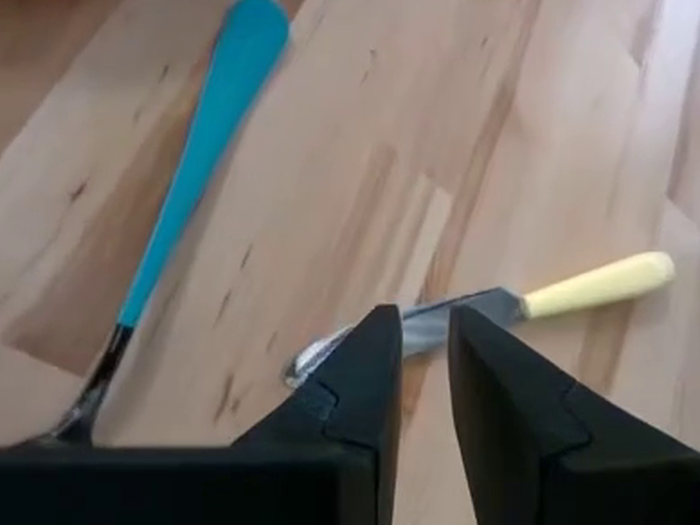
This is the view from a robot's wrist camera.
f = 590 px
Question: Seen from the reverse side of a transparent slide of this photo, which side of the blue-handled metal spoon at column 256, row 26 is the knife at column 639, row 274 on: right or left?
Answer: Left

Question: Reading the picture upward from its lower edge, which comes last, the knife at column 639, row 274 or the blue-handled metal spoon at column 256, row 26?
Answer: The blue-handled metal spoon

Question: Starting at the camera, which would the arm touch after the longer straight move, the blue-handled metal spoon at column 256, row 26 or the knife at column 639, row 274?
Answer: The knife

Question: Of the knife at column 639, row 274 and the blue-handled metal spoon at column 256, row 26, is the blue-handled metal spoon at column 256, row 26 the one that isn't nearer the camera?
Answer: No

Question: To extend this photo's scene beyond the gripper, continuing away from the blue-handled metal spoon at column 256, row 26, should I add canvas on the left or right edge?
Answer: Right

